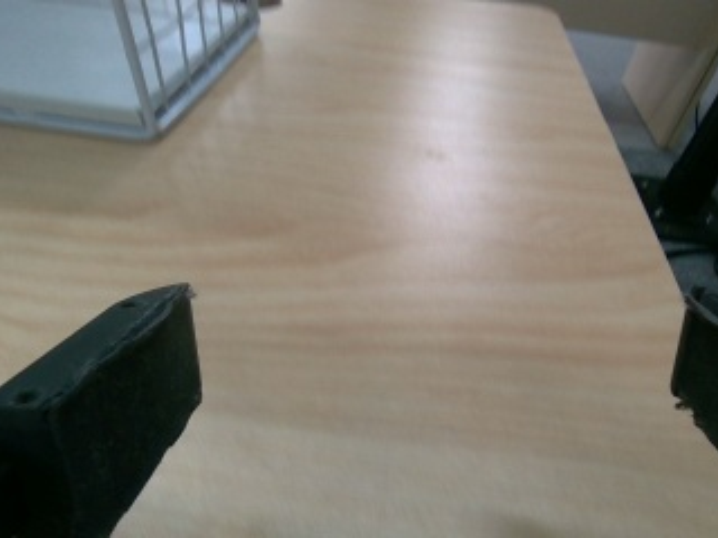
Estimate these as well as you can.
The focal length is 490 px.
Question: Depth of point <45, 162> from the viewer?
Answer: 22.2 cm

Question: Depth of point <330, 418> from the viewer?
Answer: 14.2 cm

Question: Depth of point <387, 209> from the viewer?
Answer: 20.8 cm

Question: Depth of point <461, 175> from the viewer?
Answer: 22.9 cm

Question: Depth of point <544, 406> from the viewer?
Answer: 14.4 cm

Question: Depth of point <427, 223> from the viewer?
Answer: 20.3 cm

